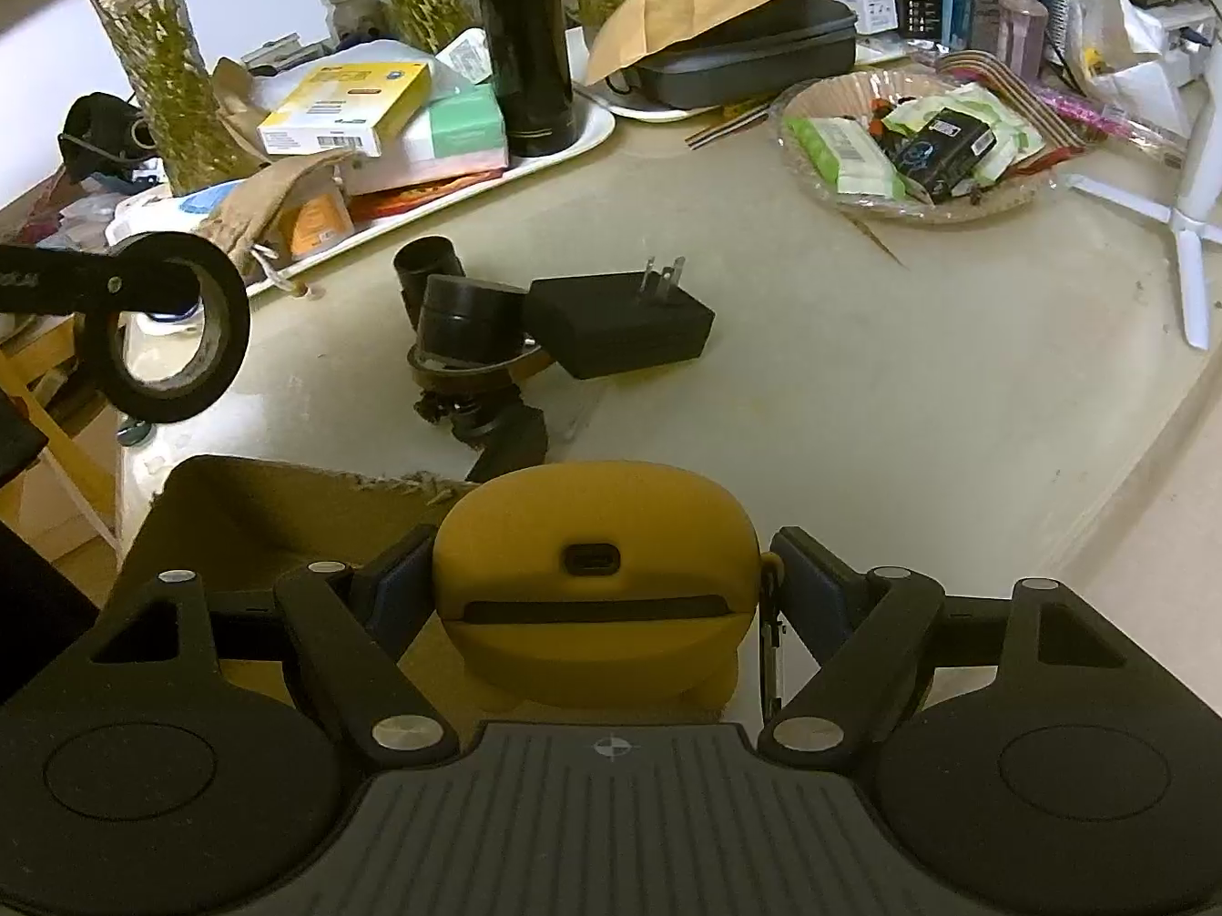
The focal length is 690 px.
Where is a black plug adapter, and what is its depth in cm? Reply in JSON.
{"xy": [611, 323], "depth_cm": 32.7}
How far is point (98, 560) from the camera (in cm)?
81.3
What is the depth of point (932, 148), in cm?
43.0
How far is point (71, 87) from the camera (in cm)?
78.1
